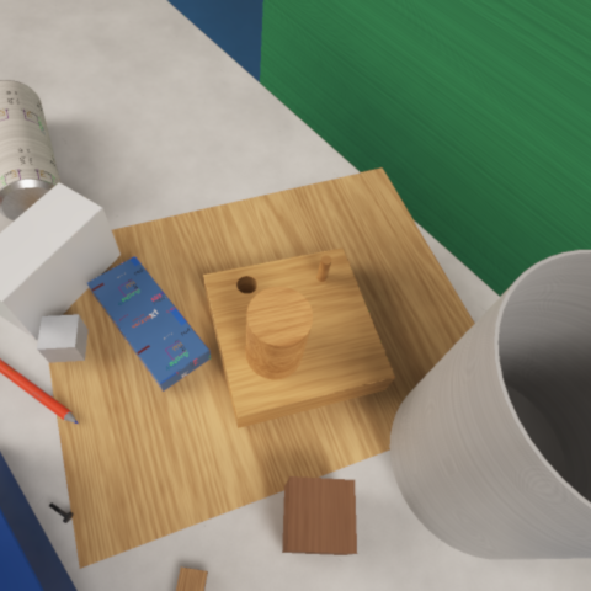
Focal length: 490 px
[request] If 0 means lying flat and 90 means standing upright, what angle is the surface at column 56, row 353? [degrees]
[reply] 89
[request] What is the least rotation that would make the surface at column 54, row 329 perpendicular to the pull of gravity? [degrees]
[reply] 0
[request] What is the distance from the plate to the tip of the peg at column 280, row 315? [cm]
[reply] 6.1
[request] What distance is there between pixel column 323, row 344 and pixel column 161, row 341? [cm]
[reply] 12.2
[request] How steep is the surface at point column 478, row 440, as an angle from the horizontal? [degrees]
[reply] 90
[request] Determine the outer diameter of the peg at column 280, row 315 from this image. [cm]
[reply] 4.2
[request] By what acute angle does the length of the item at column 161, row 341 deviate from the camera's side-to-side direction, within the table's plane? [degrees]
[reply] 50
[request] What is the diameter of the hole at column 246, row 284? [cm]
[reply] 1.6
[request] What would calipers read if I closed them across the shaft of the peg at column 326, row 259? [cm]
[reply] 0.8
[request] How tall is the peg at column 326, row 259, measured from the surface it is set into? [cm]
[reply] 2.7
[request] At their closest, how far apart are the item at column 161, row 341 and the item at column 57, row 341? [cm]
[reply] 1.8
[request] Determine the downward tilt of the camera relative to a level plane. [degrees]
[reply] 60
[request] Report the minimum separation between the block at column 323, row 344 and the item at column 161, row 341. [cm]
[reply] 0.8
